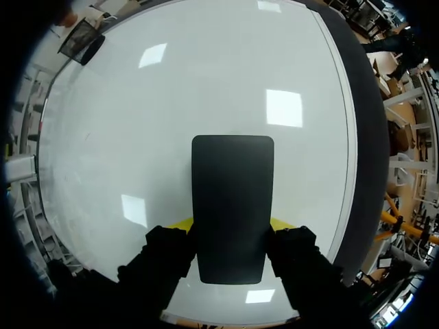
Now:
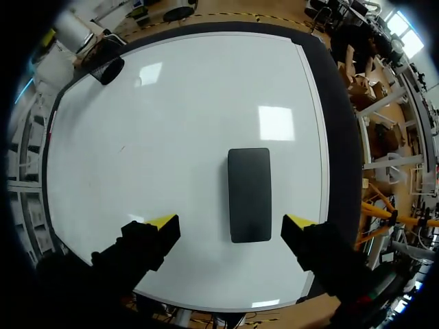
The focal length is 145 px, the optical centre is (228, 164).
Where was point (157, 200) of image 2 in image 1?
[119, 201]
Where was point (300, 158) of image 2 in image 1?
[321, 157]
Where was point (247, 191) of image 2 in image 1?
[226, 215]
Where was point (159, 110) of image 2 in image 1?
[126, 84]
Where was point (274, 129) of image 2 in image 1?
[283, 108]
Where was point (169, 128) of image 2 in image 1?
[133, 107]
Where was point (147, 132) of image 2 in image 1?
[111, 114]
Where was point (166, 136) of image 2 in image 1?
[128, 118]
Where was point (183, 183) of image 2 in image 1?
[145, 183]
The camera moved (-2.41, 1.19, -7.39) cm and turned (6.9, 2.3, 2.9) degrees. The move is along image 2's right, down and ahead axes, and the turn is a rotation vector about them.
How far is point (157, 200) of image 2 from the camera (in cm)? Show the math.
Match in image 1: (119, 201)
Lens distortion: too large to triangulate
Estimated depth ≈ 19.3 cm
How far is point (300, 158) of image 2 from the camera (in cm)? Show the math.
Match in image 1: (321, 157)
Lens distortion: too large to triangulate
Estimated depth ≈ 19.5 cm
